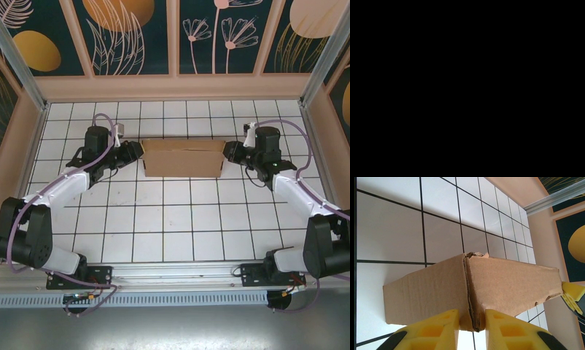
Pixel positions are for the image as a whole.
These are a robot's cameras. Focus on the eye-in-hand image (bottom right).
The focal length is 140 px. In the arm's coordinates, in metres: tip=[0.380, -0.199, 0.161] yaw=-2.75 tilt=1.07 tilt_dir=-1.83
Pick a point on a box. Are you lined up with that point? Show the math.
Box: at (505, 281)
Going straight down, the gripper lands at: (471, 316)
Offset right in the image ≈ 0.039 m
Offset up in the image ≈ 0.027 m
Image right, in the arm's axes = (cos(yaw), sin(yaw)) = (cos(-2.75), sin(-2.75)) = (-0.924, -0.382)
Image up, in the arm's axes = (-sin(yaw), cos(yaw)) = (0.382, -0.924)
Move = offset right × image right + offset up × image up = 0.039 × (-0.924, -0.382) + 0.027 × (0.382, -0.924) = (-0.026, -0.040) m
New position = tip + move = (0.380, -0.199) + (-0.026, -0.040) = (0.354, -0.239) m
Distance to move = √((-0.026)² + (-0.040)²) = 0.048 m
Lined up (within 0.02 m)? 0.048 ≥ 0.02, so no
